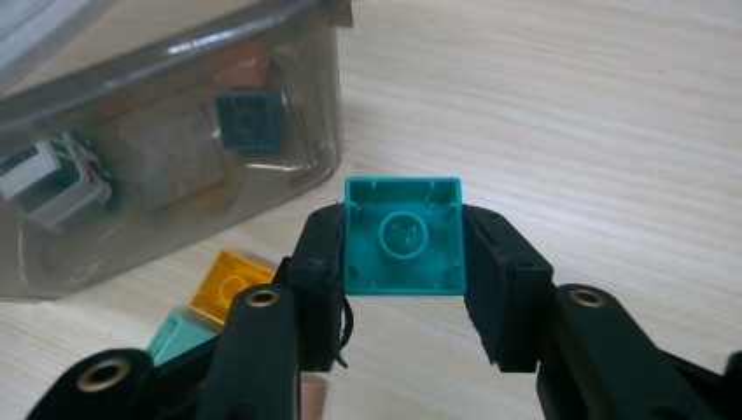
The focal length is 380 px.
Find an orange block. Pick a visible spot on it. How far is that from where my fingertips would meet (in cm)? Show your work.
Where the fingertips would meet: at (400, 239), depth ≈ 11.2 cm
Orange block: at (235, 273), depth ≈ 19.2 cm
Ahead = object depth - fingertip depth = 19.2 - 11.2 = 8.0 cm
Right of the fingertips ≈ -7.7 cm
Down from the fingertips ≈ 2.4 cm
Straight-line distance = √(ahead² + right² + down²) = √(8.0² + (-7.7)² + 2.4²) = 11.4 cm
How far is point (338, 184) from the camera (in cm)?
22.5
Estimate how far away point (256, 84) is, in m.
0.136
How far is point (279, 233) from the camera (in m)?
0.215
